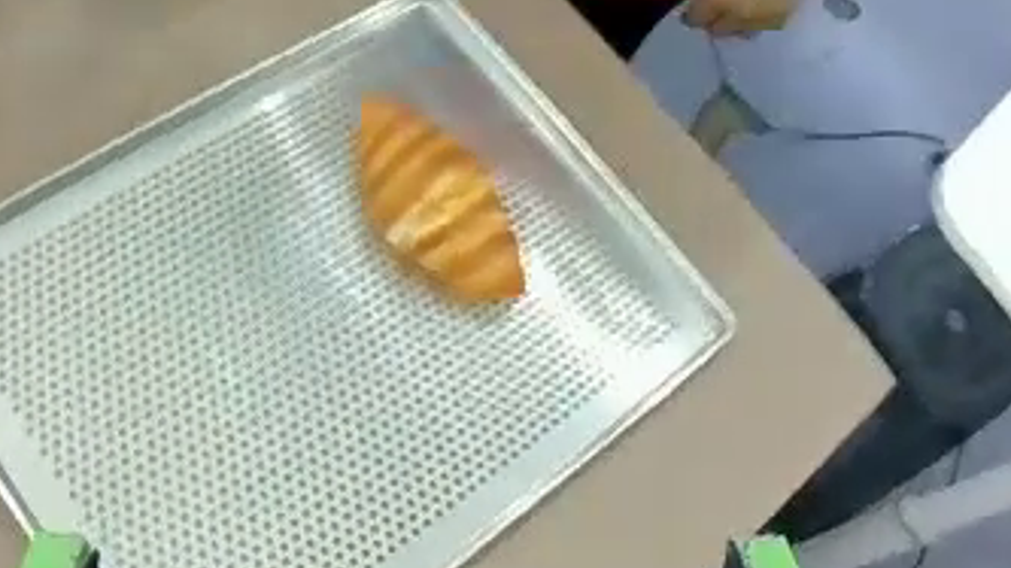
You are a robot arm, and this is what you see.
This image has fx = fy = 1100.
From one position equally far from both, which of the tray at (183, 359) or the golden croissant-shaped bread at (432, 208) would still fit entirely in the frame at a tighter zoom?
the golden croissant-shaped bread
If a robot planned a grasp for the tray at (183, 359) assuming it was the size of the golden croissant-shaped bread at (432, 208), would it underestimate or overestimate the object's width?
underestimate
